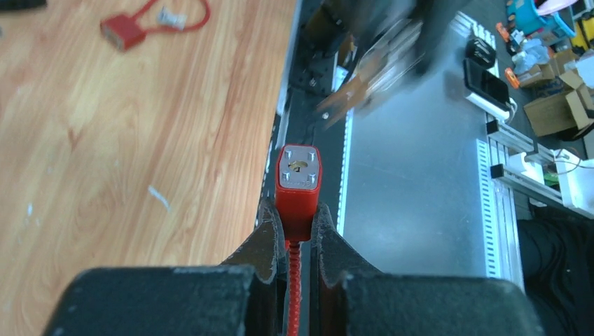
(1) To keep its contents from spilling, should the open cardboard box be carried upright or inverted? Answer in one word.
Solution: Upright
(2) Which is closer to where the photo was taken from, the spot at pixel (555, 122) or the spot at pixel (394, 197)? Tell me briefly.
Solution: Going with the spot at pixel (394, 197).
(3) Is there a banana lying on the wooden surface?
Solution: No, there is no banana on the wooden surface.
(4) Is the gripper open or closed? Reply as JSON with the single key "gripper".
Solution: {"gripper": "closed"}
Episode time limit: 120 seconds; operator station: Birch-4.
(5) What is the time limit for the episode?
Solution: 120 seconds
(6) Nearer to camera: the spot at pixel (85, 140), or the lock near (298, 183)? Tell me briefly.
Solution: The lock near (298, 183) is in front.
